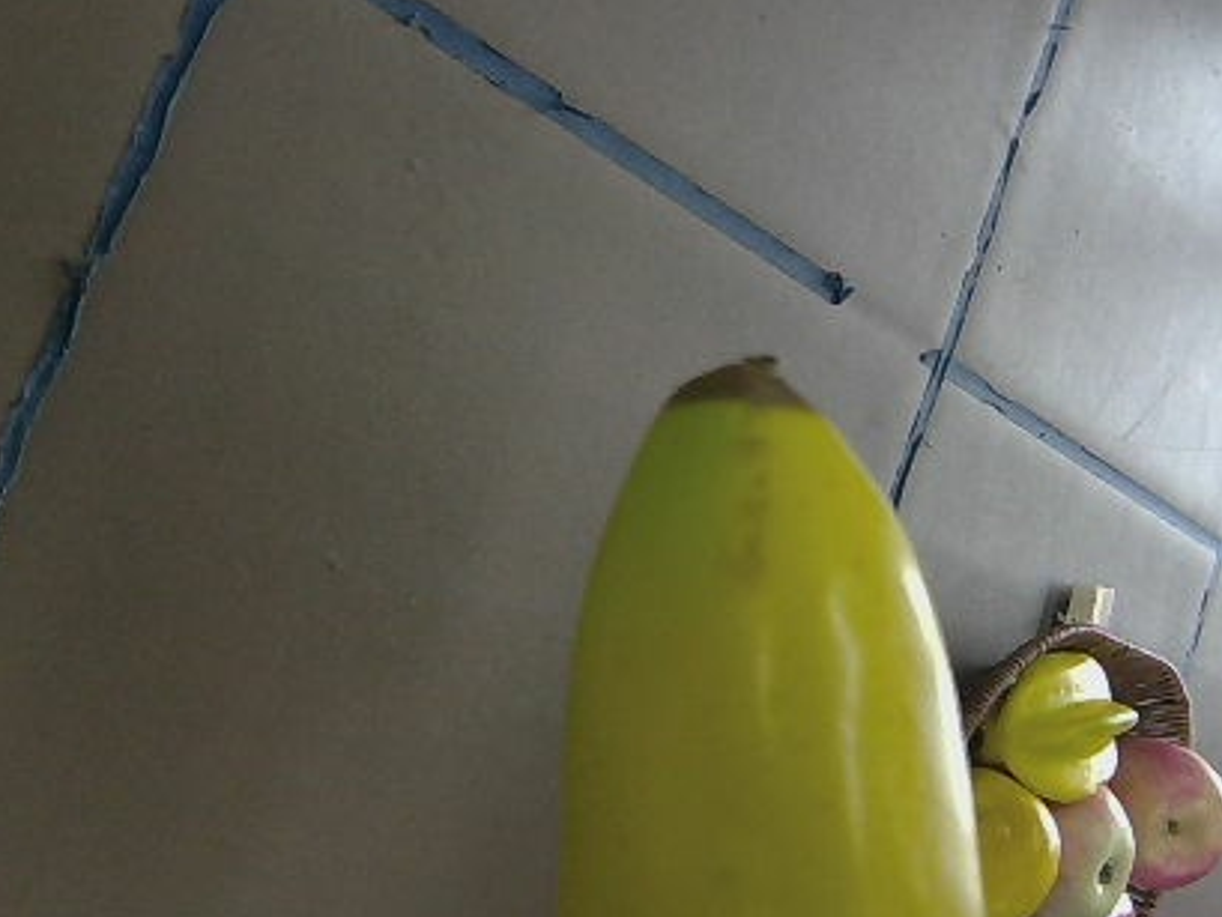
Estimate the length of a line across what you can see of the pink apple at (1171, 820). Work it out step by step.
True size: about 8.0 cm
Opposite edges: (1171, 742), (1171, 888)
Size in pixels = 888 - 742 = 146 px
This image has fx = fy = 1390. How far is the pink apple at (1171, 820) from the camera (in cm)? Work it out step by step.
Depth = focal length * true size / size in pixels = 1390 * 8.0 / 146 = 76.2 cm
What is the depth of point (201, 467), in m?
0.39
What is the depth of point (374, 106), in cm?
41.5
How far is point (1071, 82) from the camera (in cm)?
69.8
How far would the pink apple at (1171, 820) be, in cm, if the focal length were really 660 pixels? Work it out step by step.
Depth = focal length * true size / size in pixels = 660 * 8.0 / 146 = 36.2 cm
